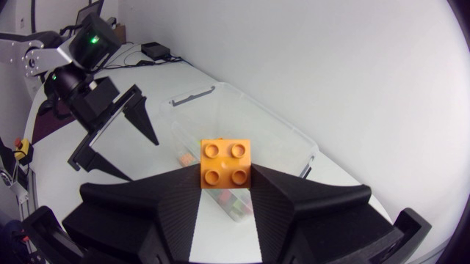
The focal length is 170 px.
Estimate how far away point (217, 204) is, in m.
0.353
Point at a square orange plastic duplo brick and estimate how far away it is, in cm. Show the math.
Location: (225, 156)
Edge pixels: (200, 163), (250, 163)
Apparent span = 250 - 200 = 50 px
Physical span ≈ 3.0 cm
Depth = focal length · physical span / apparent span = 170 · 3.0 / 50 = 10.2 cm
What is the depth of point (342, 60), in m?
0.385
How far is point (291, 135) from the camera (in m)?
0.327
